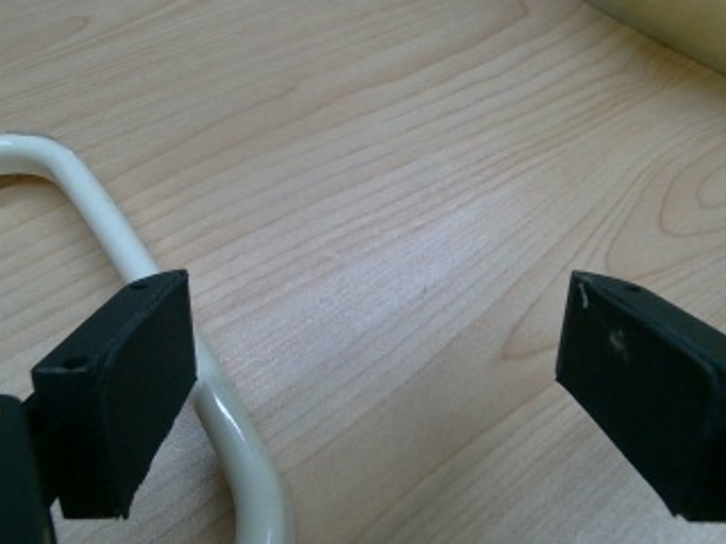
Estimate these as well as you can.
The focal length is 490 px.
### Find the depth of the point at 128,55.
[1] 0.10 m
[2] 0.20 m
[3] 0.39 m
2

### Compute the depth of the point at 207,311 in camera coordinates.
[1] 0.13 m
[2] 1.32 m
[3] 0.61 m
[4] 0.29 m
1

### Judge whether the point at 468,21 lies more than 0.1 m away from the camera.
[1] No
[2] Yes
2

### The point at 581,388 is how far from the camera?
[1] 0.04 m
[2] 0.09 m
2

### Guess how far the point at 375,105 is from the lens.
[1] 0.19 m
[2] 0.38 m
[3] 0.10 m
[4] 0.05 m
1

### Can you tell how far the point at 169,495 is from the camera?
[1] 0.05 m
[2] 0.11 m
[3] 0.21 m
2

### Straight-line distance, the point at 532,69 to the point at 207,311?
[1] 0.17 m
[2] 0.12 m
1

